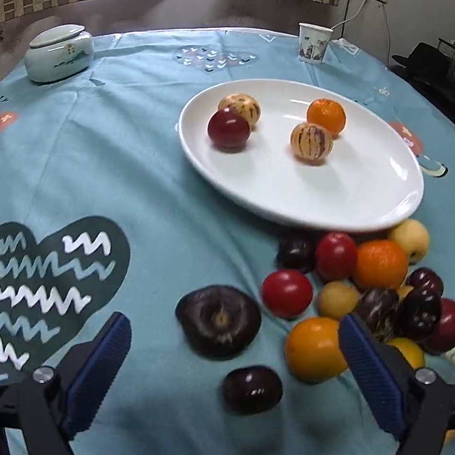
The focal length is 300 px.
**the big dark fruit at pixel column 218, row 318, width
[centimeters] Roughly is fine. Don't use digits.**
five centimetres

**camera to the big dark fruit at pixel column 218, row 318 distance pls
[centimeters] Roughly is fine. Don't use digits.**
sixteen centimetres

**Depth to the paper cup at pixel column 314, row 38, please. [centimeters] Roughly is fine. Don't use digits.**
forty-nine centimetres

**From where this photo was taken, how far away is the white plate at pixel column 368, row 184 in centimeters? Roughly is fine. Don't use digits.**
twenty-eight centimetres

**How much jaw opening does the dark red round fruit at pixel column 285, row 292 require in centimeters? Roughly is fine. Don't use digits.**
three centimetres

